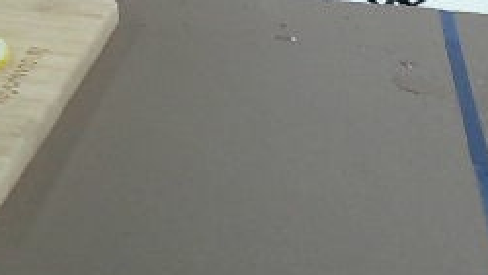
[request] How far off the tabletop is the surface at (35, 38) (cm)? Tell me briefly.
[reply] Its height is 1.6 centimeters.
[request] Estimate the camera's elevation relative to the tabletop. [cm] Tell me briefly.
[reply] It's 26.3 centimeters up.
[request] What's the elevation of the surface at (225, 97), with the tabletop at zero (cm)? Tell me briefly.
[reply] Its height is 0.0 centimeters.
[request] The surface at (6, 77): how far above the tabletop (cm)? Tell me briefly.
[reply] It's 1.6 centimeters up.
